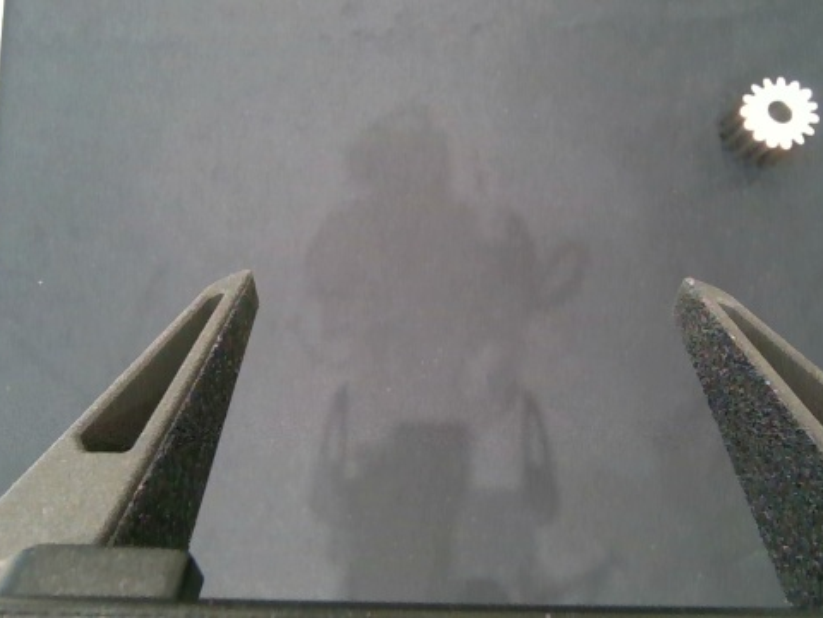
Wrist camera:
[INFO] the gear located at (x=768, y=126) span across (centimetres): 4.0
